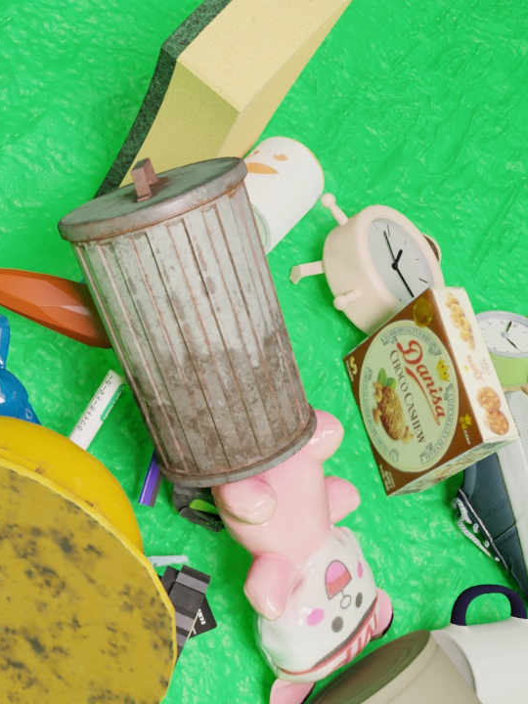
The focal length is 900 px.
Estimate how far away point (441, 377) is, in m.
0.778
